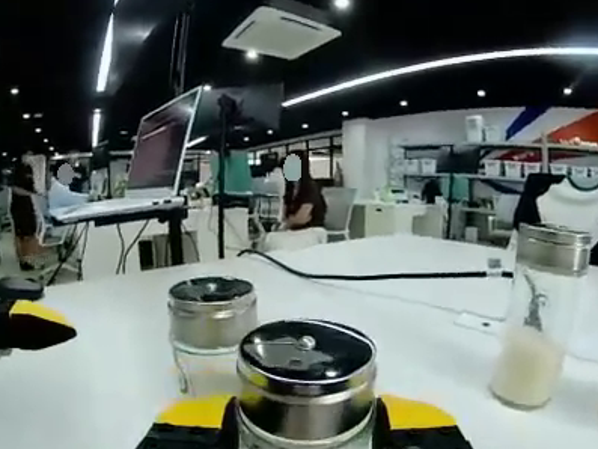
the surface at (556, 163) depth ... 3.39 m
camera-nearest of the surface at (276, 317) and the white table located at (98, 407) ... the white table located at (98, 407)
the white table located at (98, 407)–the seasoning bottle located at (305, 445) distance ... 0.17 m
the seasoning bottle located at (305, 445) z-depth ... 0.08 m
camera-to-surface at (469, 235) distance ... 4.32 m
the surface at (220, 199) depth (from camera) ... 1.82 m
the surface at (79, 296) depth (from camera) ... 0.37 m
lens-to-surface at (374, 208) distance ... 3.33 m
